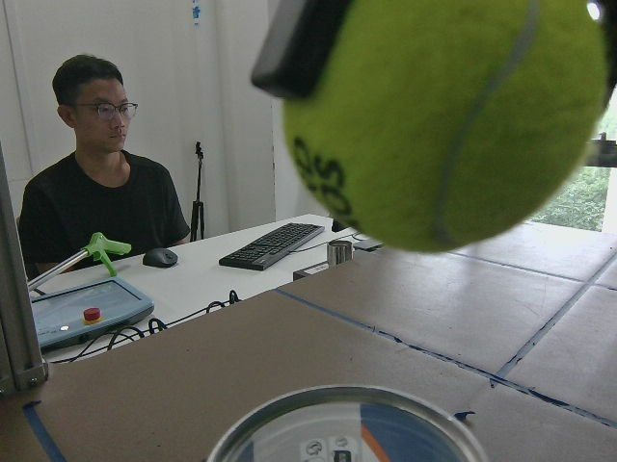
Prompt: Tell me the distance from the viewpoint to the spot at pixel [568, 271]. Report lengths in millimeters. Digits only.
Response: 860

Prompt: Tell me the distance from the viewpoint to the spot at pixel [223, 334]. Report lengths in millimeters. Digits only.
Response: 638

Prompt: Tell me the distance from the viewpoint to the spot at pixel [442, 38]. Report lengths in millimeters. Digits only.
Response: 97

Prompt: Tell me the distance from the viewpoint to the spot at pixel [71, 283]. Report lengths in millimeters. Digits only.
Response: 1086

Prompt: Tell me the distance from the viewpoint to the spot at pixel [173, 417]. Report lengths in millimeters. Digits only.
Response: 466

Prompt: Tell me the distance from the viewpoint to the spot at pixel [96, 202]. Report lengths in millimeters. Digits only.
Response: 1290

